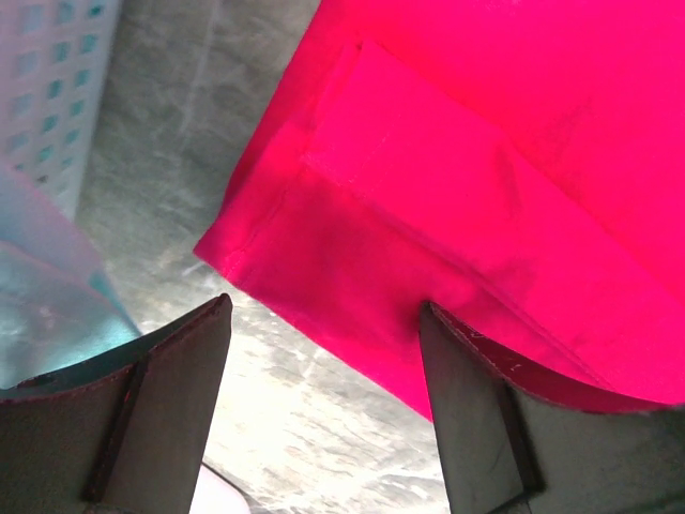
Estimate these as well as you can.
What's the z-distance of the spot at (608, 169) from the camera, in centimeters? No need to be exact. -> The depth is 12 cm.
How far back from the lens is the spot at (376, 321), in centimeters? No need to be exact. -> It's roughly 16 cm from the lens.
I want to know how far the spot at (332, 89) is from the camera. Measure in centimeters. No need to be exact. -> Estimated at 13 cm.
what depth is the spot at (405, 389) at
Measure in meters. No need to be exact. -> Roughly 0.17 m.
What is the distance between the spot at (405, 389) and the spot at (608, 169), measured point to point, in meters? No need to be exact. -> 0.10 m or so.
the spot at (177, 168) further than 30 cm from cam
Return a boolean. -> false
